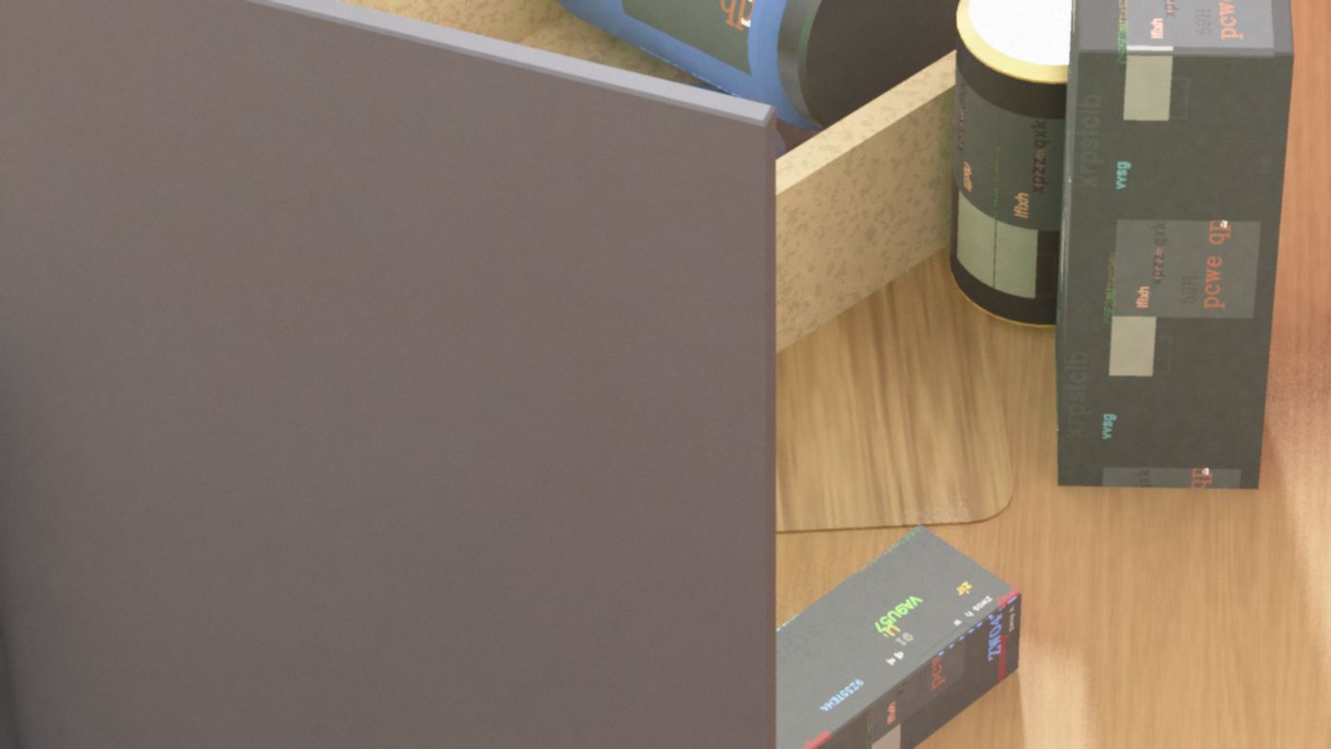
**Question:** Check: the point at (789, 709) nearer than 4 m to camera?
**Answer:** Yes.

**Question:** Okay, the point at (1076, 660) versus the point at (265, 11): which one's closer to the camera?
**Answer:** point at (265, 11)

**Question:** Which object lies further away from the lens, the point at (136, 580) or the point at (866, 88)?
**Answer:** point at (866, 88)

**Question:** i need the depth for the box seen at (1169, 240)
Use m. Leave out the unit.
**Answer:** 1.87

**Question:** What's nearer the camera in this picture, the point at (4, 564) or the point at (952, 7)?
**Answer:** point at (4, 564)

